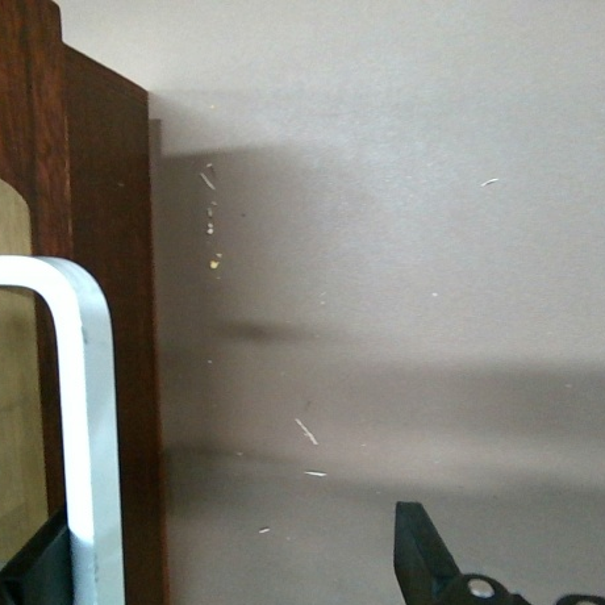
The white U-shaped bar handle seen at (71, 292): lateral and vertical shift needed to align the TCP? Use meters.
Slide 0.040 meters to the left and 0.073 meters up.

